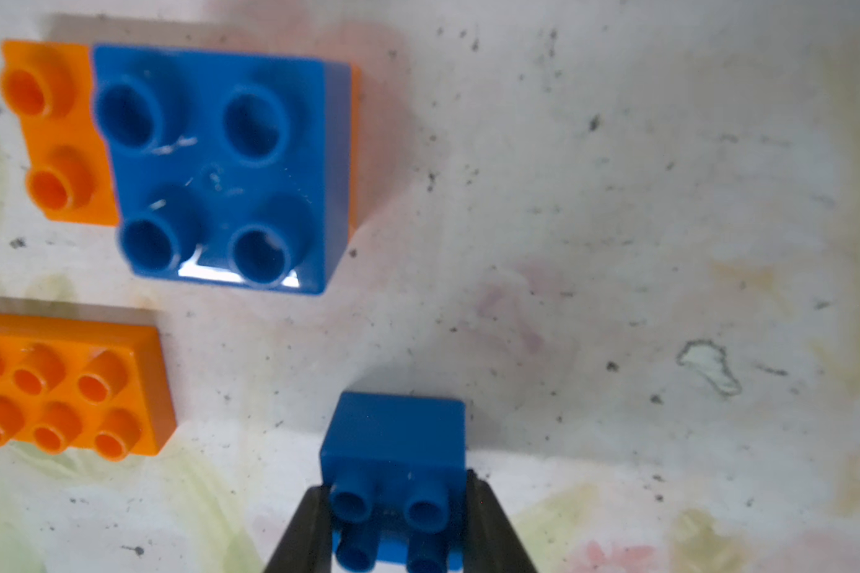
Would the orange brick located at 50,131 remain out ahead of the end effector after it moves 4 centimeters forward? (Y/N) N
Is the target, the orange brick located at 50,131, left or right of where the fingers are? Left.
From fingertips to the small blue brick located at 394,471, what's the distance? My estimate: 1.4 centimeters.
